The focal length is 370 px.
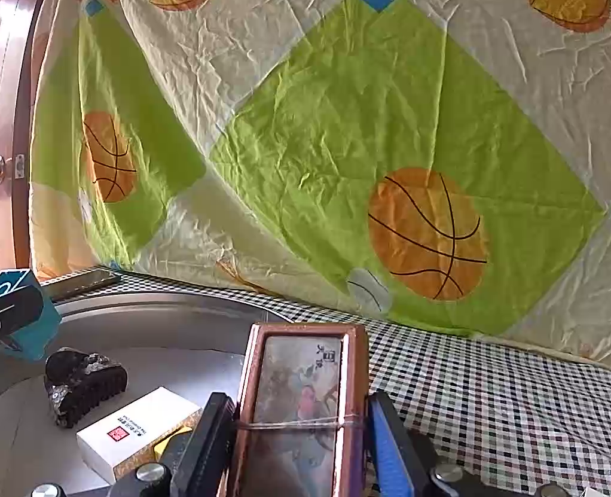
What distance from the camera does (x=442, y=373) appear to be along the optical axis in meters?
0.36

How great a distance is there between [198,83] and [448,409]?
516 millimetres

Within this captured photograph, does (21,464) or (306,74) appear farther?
(306,74)

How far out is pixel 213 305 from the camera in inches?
13.06

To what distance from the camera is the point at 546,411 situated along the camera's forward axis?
287mm

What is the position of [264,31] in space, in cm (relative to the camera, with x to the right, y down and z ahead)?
(-5.3, -30.2, 44.1)

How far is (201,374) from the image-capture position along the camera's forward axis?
0.30m

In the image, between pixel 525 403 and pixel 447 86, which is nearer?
pixel 525 403

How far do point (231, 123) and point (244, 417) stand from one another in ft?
1.47

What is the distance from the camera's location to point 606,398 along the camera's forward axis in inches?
11.86

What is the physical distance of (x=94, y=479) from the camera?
16.2 centimetres

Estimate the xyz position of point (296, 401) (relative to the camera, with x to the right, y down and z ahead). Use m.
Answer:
(-0.003, 0.047, 0.108)

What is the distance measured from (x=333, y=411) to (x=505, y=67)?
445 millimetres

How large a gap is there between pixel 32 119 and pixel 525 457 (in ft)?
3.23

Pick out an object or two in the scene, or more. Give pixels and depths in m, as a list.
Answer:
- white box (137, 430): 0.183 m
- copper-framed picture box (296, 424): 0.101 m

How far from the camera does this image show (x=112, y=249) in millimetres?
578

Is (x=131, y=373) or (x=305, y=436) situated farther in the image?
(x=131, y=373)

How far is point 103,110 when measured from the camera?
537 millimetres
